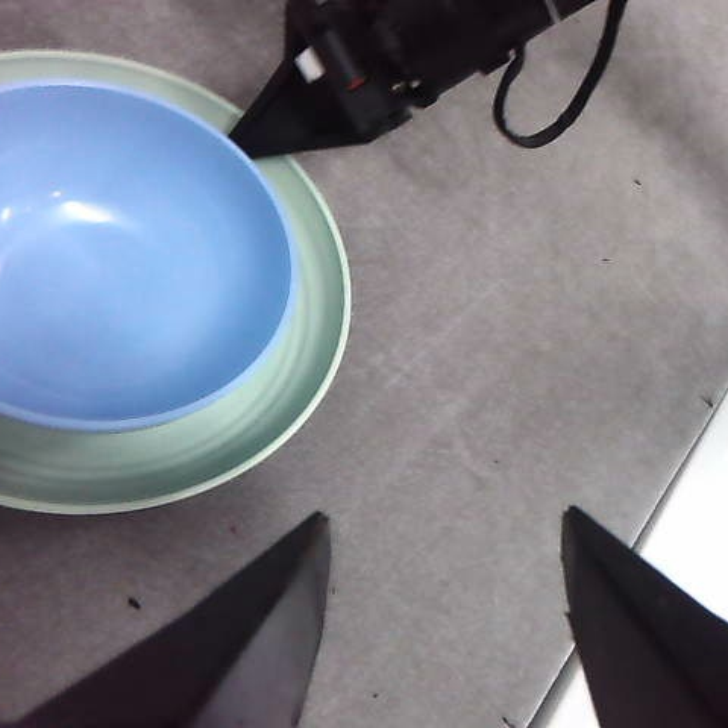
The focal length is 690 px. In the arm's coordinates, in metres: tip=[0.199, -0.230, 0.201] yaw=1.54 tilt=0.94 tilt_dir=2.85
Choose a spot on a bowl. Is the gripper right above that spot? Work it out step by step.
Bowl: at (105, 251)
Where the gripper would land: (299, 663)
Offset right in the image ≈ -0.101 m
Offset up in the image ≈ 0.149 m
Image right, in the arm's axes = (cos(yaw), sin(yaw)) = (cos(1.54), sin(1.54)) = (0.031, 1.000)
Image up, in the arm's axes = (-sin(yaw), cos(yaw)) = (-1.000, 0.031)
Move = offset right · image right + offset up · image up = -0.101 · (0.031, 1.000) + 0.149 · (-1.000, 0.031) = (-0.152, -0.096) m
Goal = tip + move = (0.199, -0.230) + (-0.152, -0.096) = (0.047, -0.326) m
Length of the move = √((-0.152)² + (-0.096)²) = 0.180 m
Lined up (within 0.02 m)? 0.180 ≥ 0.02, so no
